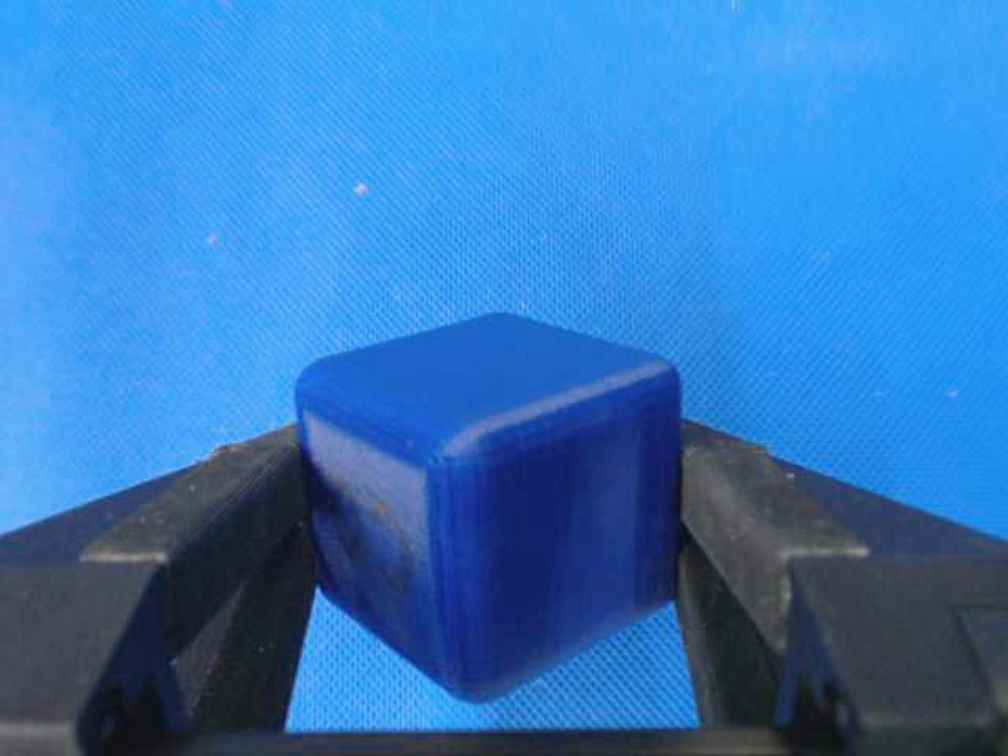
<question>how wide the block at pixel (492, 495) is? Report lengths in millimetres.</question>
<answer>49 millimetres</answer>
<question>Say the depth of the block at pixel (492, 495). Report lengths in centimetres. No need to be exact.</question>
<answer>11 centimetres</answer>
